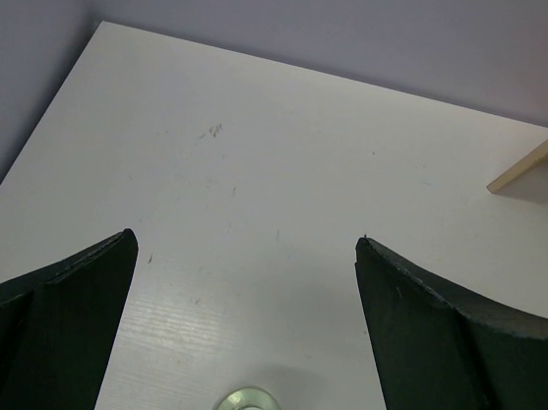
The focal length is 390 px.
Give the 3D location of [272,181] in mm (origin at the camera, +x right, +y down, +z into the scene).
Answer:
(-3, -34, 549)

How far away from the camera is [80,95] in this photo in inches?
22.38

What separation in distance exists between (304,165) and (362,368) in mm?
280

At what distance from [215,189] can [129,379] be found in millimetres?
253

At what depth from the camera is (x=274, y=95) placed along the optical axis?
62.2 cm

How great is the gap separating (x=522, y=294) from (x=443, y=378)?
0.55 metres

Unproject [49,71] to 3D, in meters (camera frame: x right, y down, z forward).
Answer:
(-0.338, -0.202, 0.560)

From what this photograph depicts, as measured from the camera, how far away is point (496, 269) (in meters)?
0.54

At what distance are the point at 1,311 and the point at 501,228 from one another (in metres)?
0.63

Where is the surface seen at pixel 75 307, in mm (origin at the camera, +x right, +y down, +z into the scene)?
(-53, 27, 101)

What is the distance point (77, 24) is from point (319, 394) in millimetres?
651

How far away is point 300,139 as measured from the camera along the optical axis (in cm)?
59.0

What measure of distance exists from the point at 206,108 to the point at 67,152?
0.688ft

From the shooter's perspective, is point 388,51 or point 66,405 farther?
point 388,51

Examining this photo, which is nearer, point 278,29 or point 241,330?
point 241,330

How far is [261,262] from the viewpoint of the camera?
1.620 feet

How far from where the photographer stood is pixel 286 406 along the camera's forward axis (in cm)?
42.4

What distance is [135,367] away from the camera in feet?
1.37

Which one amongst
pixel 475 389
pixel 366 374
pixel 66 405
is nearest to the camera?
pixel 475 389

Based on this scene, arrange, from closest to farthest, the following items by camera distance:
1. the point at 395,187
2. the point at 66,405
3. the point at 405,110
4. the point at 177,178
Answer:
the point at 66,405 → the point at 177,178 → the point at 395,187 → the point at 405,110

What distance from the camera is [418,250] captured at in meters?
0.54

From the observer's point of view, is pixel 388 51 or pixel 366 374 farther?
pixel 388 51

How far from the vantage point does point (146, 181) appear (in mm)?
520
